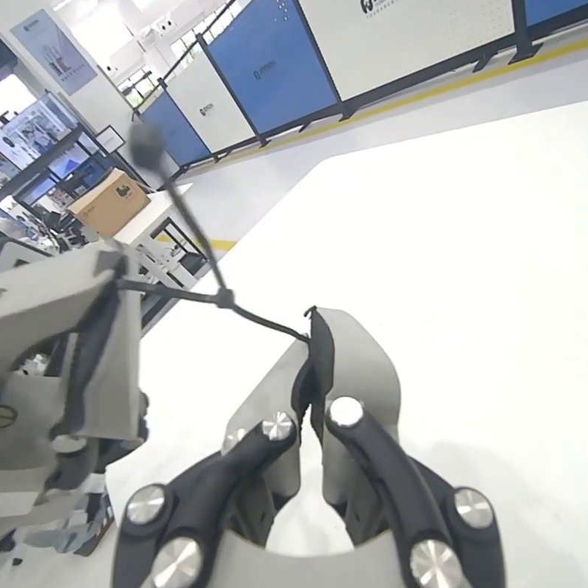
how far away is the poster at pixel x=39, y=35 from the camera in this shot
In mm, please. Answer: Close to 2592 mm.
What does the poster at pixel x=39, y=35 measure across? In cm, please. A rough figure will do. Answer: 33 cm, roughly.
